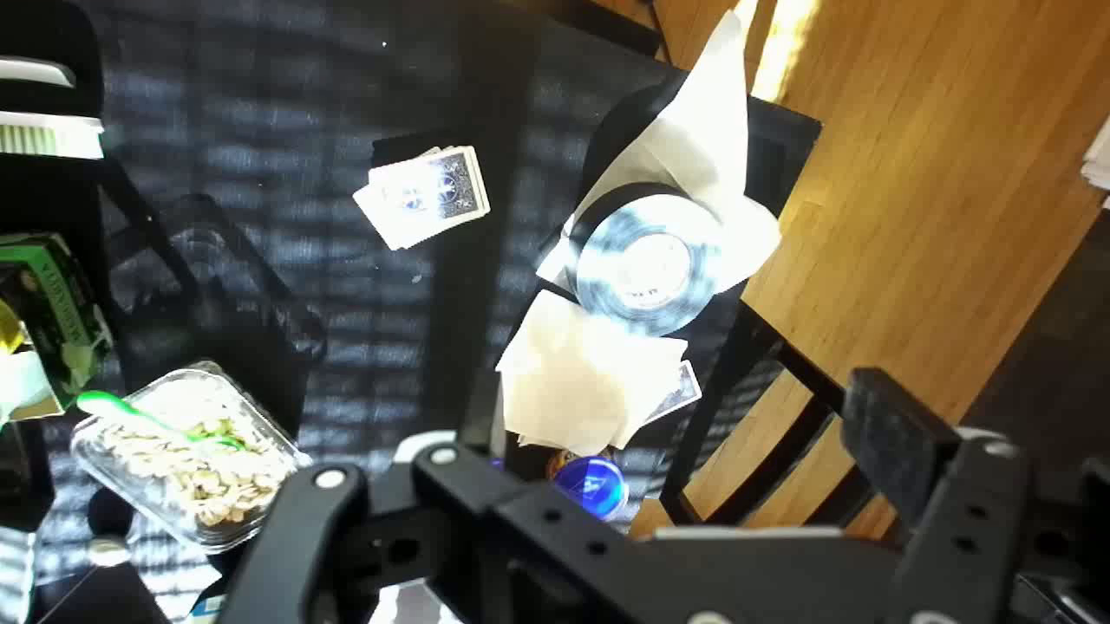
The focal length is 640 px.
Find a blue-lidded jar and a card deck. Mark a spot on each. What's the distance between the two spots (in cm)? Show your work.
Blue-lidded jar: at (592, 485), depth ≈ 73.6 cm
Card deck: at (425, 195), depth ≈ 58.5 cm
Gap in the image plane ≈ 34.8 cm
Depth gap = 73.6 − 58.5 = 15.1 cm
Total distance = √(gap in the image plane² + depth gap²) = √(34.8² + 15.1²) = 37.9 cm
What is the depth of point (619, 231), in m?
0.60
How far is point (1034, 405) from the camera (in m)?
2.06
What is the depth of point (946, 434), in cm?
12.6
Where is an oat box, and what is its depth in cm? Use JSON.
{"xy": [195, 455], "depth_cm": 60.4}
